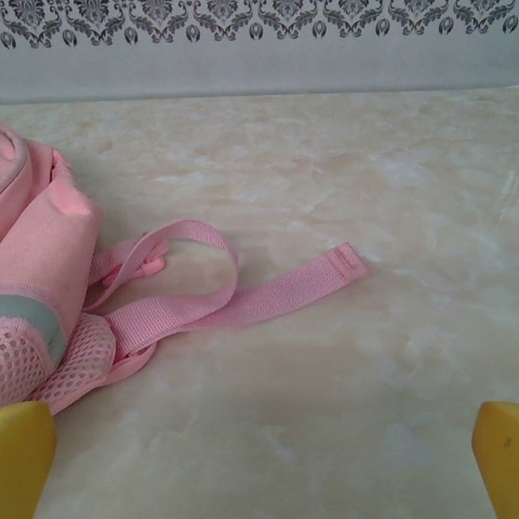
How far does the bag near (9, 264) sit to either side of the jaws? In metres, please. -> Left 0.099 m
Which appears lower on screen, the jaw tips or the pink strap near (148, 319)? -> The jaw tips
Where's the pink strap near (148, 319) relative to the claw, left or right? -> Left
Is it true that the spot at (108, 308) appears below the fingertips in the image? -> No
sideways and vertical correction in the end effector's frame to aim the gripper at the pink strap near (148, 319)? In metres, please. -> Left 0.053 m and down 0.037 m
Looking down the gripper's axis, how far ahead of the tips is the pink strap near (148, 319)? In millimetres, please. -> 98 mm
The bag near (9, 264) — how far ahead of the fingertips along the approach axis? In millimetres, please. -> 79 mm
